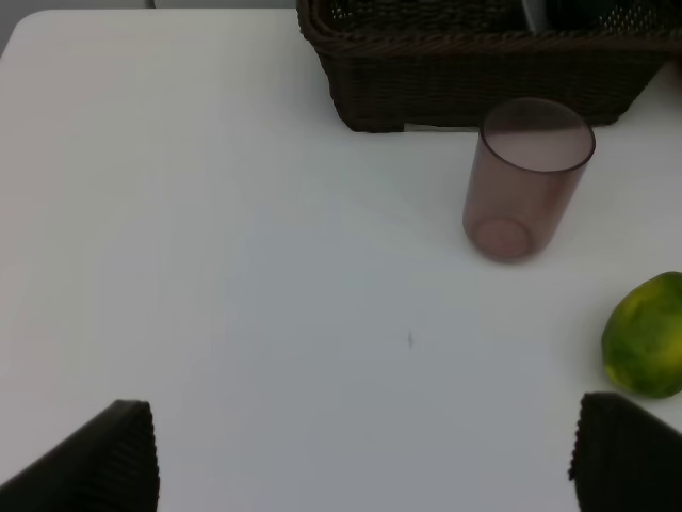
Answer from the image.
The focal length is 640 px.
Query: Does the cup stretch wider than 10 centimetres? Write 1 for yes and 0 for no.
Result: 0
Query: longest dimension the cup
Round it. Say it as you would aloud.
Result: eleven centimetres
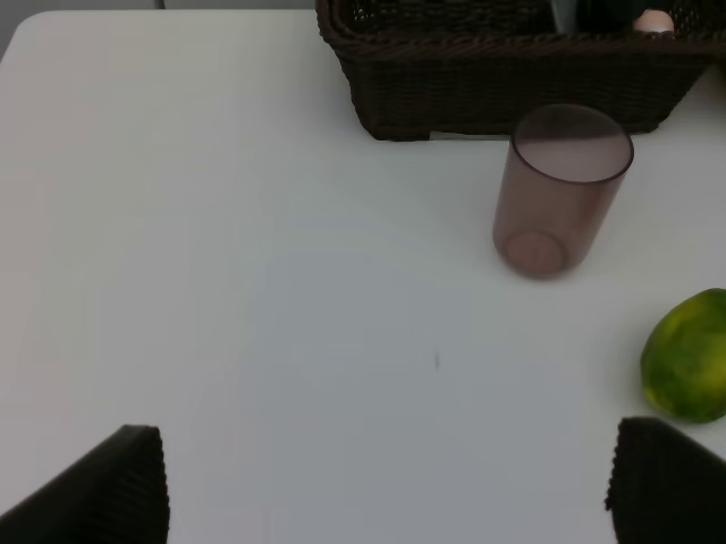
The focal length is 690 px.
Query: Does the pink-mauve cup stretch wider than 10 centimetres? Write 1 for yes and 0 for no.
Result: 0
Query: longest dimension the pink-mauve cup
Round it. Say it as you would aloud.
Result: eleven centimetres
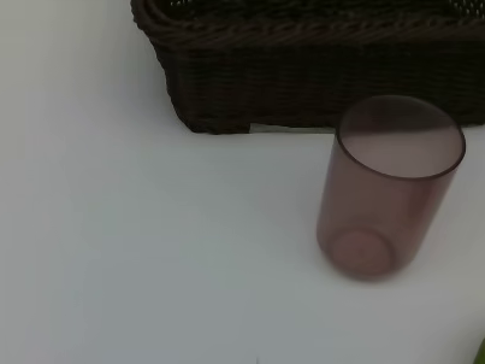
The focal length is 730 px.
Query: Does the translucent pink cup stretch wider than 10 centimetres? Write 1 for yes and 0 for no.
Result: 0
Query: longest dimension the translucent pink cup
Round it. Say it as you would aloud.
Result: eleven centimetres
